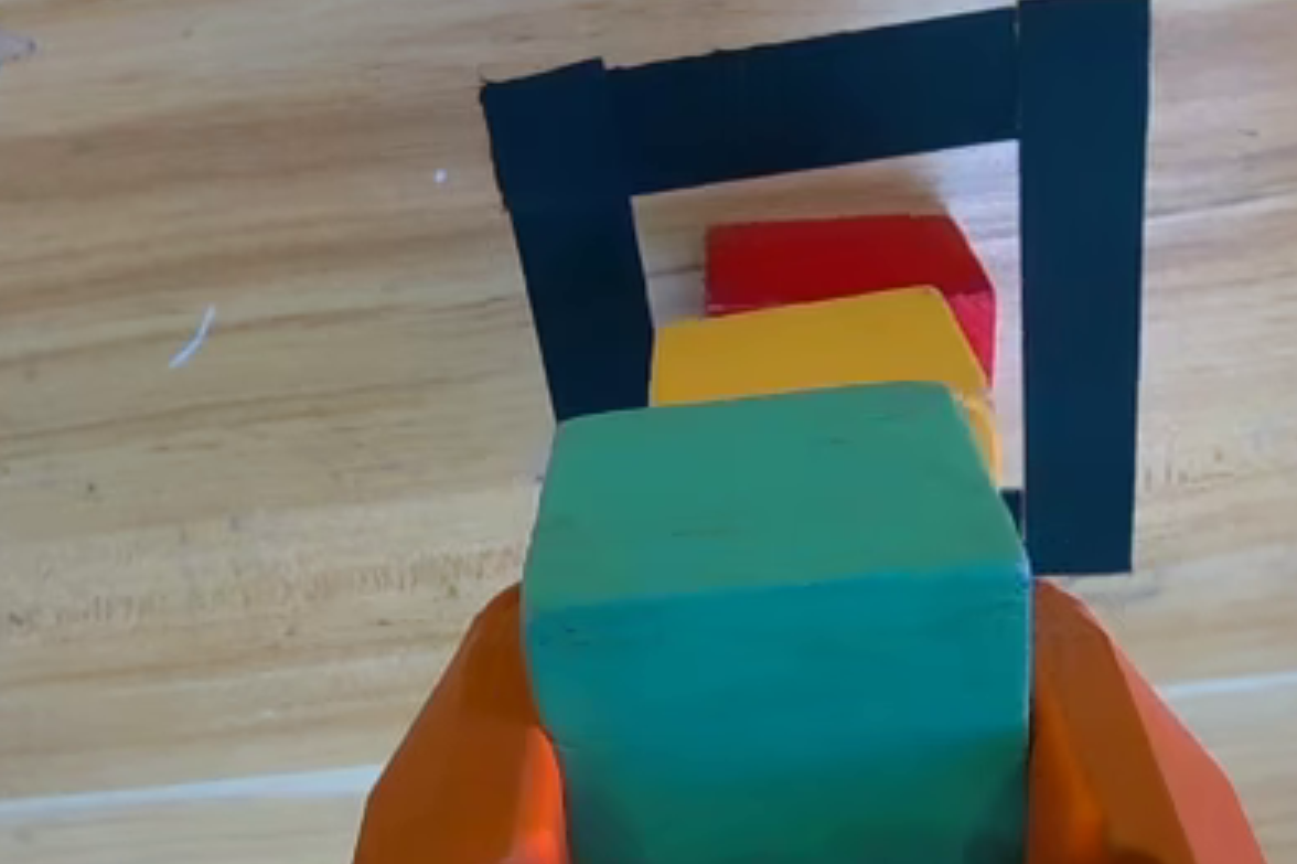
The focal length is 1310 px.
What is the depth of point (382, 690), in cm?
26.1
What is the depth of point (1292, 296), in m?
0.22
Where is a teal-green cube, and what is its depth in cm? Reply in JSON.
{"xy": [775, 587], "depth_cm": 10.4}
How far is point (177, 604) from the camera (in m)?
0.25
